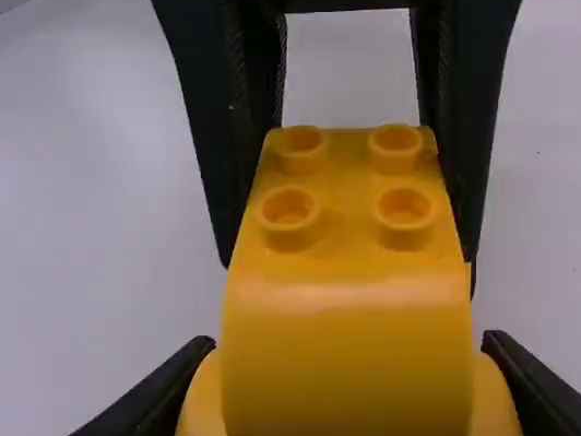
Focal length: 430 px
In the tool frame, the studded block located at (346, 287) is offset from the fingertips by 0.1 cm to the left, 3.6 cm up and 2.3 cm back.
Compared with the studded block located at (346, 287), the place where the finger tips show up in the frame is lower.
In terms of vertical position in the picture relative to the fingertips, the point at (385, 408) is further down.
